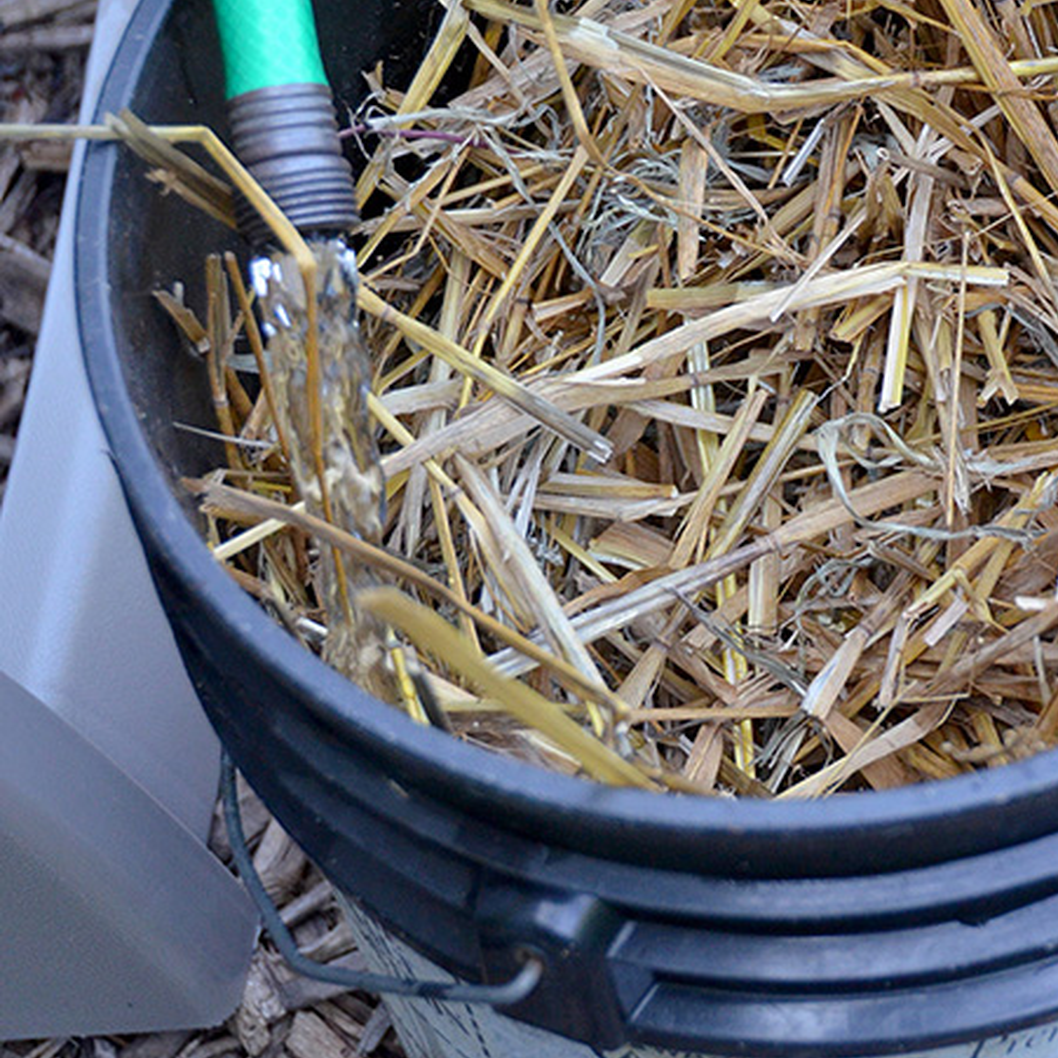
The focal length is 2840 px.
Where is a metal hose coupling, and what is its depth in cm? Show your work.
Position in the image: (294, 158)
Opposite edges: (263, 87), (329, 235)
Span in the image = √((329 - 263)² + (235 - 87)²) = 162 px
True span ≈ 3.7 cm
Depth = focal length · true span / span in the image = 2840 · 3.7 / 162 = 64.9 cm
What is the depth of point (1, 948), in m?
0.793
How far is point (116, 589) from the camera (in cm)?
85.7
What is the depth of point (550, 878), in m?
0.543
